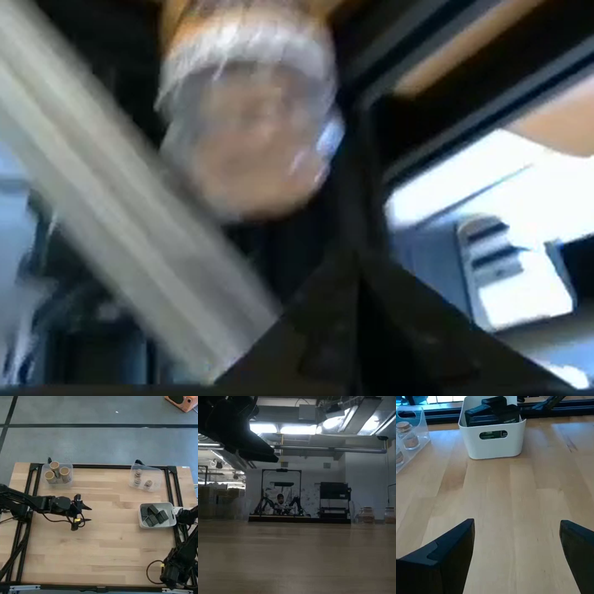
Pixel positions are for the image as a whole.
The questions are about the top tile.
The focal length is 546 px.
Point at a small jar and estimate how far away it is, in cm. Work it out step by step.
Pixel: (258, 125)
Endpoints: (156, 93), (335, 71)
Size in the image = sqrt((335 - 156)^2 + (93 - 71)^2) = 180 px
Actual size ≈ 4.1 cm
Distance = focal length * actual size / size in the image = 546 * 4.1 / 180 = 12.4 cm
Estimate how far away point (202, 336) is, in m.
0.122
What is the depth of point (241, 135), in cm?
11.5
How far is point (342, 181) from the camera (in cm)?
14.1
